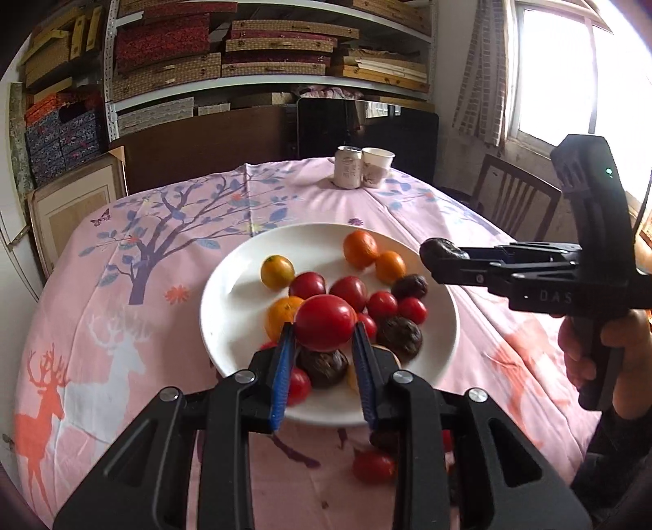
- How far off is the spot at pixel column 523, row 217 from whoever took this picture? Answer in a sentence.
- The spot at pixel column 523, row 217 lies at roughly 72.1 cm from the camera.
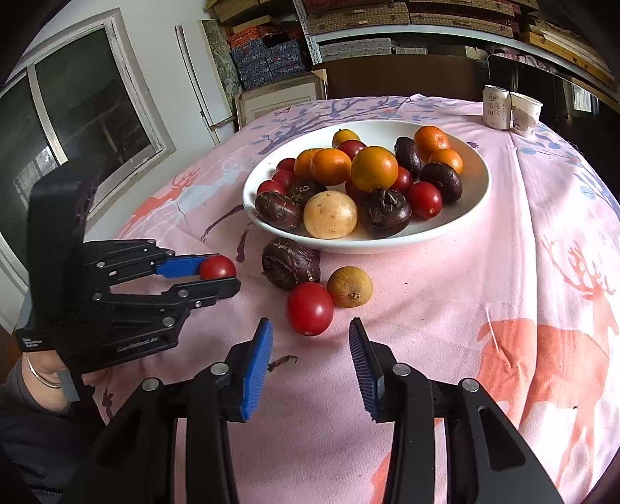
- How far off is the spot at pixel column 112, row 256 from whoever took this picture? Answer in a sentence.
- The spot at pixel column 112, row 256 lies at roughly 13.8 cm from the camera.
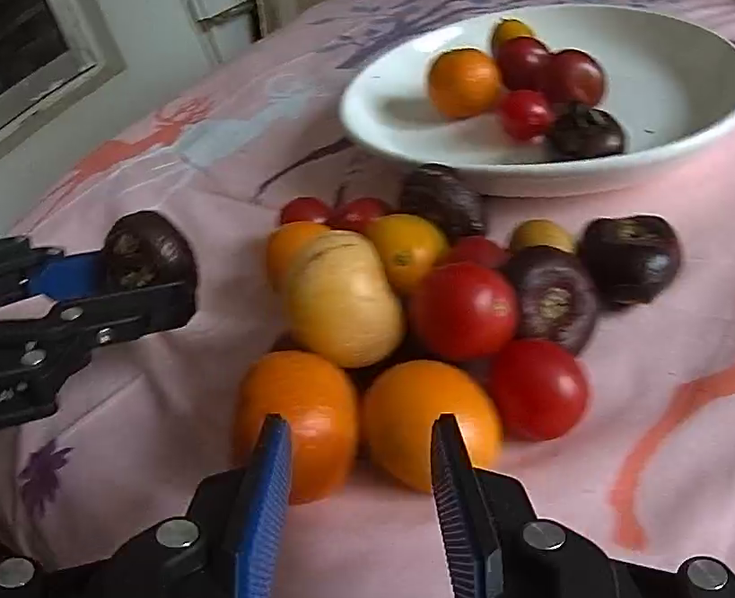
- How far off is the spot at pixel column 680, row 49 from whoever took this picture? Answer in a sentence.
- The spot at pixel column 680, row 49 lies at roughly 30.6 cm from the camera.
